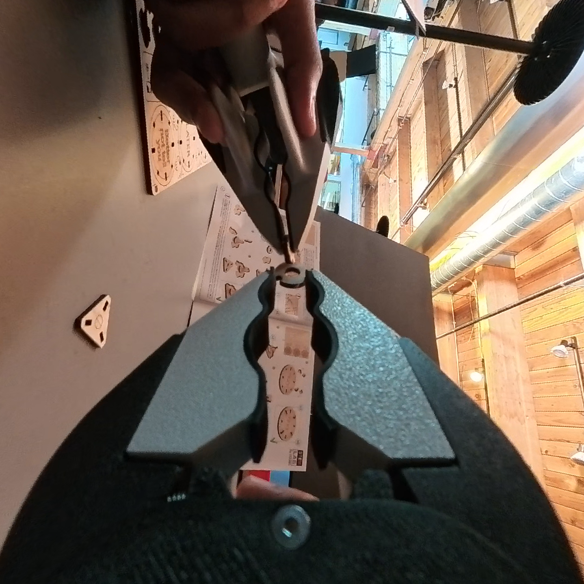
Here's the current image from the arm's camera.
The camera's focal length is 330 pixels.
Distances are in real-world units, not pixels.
- Estimate the distance that separates point 247,424 and point 311,402.
- ~37.1 centimetres.
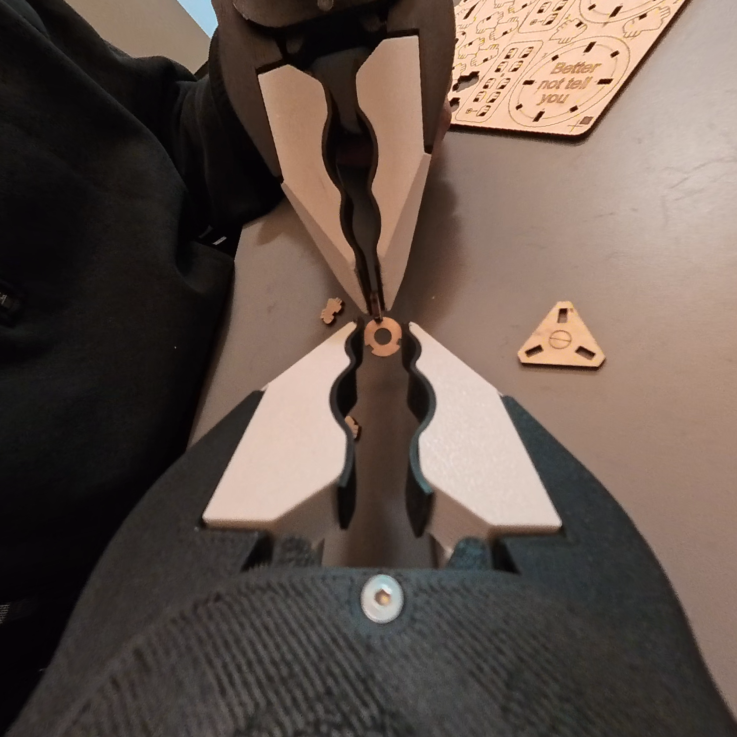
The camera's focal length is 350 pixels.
- Estimate the distance that separates point 592,422 and point 199,385.
- ~25.6 centimetres.
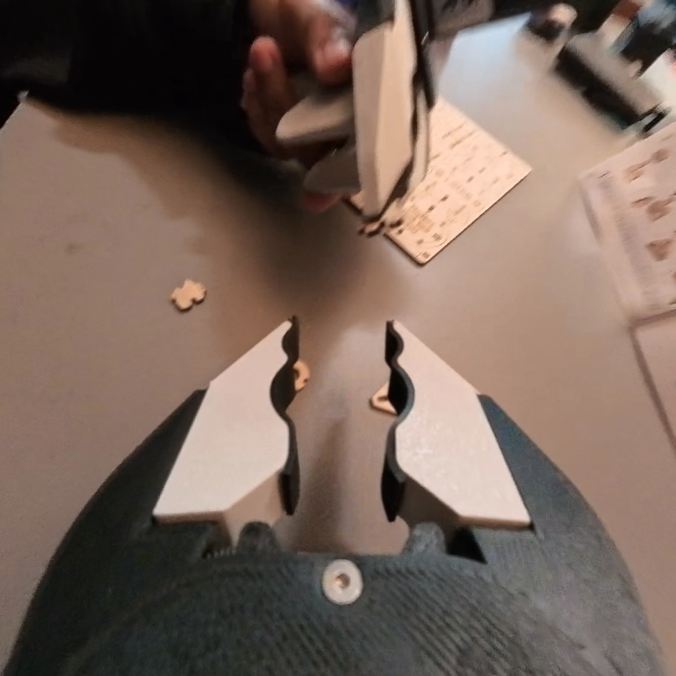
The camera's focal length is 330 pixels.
- Estimate the distance that separates point 570,152 and point 107,375.
- ~46.0 centimetres.
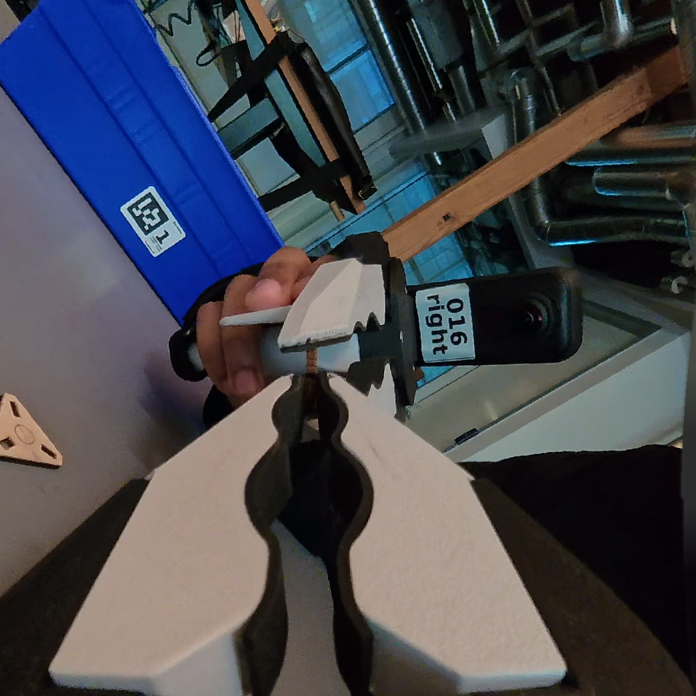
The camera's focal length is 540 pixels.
- Estimate the distance that separates point 629,623 and point 497,177.
- ~311.2 centimetres.
